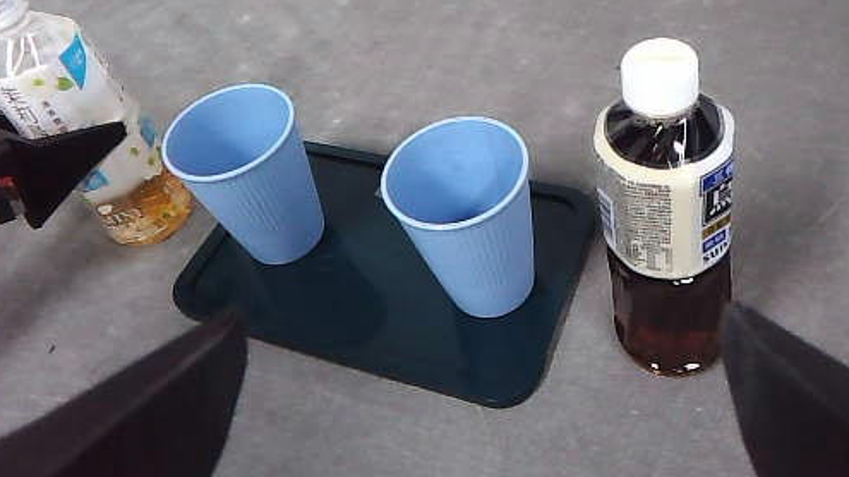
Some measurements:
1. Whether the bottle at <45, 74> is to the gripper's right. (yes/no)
No
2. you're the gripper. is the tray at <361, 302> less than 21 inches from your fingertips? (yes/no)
Yes
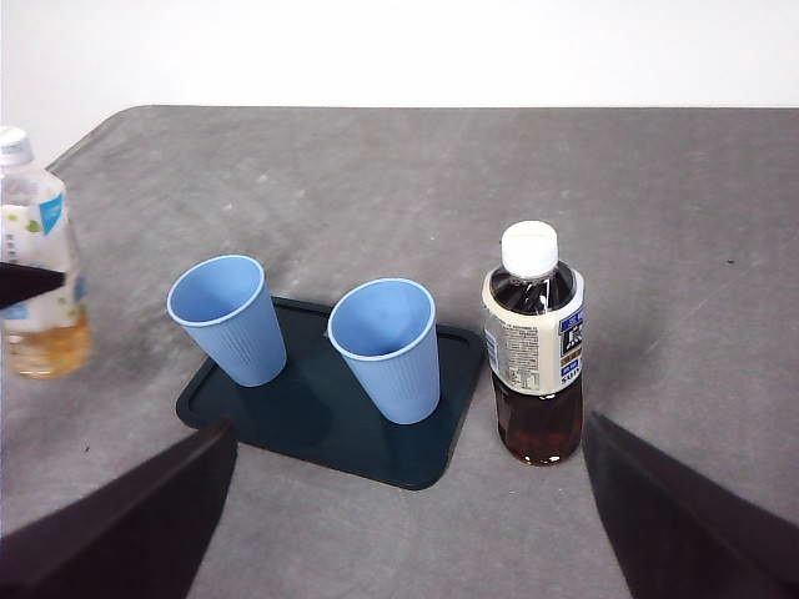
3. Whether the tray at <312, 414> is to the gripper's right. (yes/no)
No
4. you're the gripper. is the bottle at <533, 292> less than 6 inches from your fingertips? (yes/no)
No
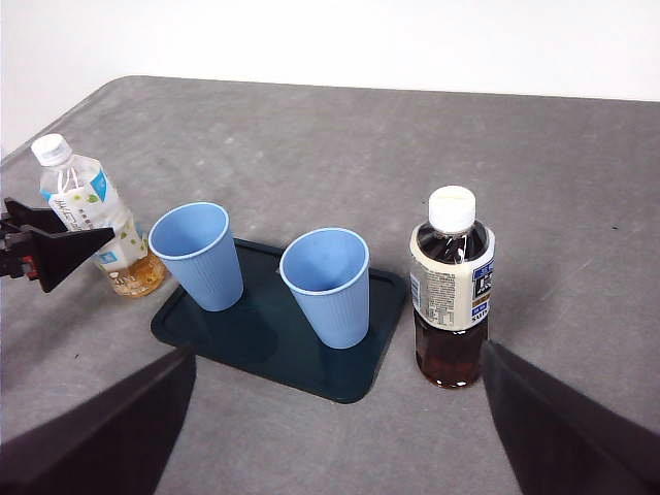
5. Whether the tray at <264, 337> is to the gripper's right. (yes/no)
No
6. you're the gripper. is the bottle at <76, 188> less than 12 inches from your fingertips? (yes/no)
No
